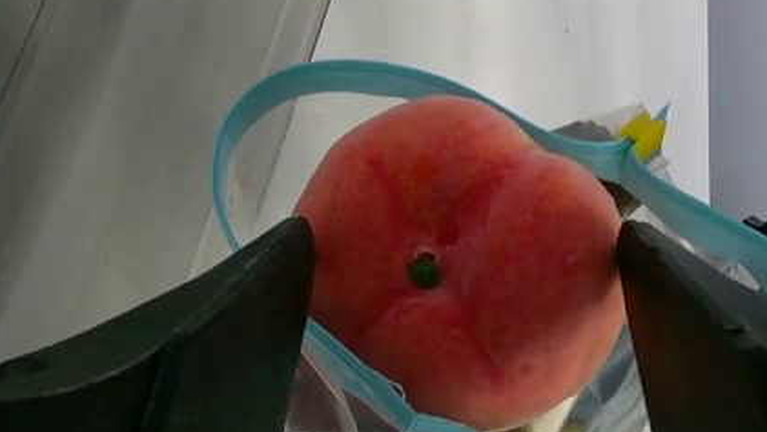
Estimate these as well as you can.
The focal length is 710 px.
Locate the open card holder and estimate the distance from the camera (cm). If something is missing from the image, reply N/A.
N/A
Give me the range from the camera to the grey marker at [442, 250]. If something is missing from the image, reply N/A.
N/A
I'd like to know the width of the orange-red peach at [467, 254]. If something is missing from the image, reply N/A.
7.2 cm.
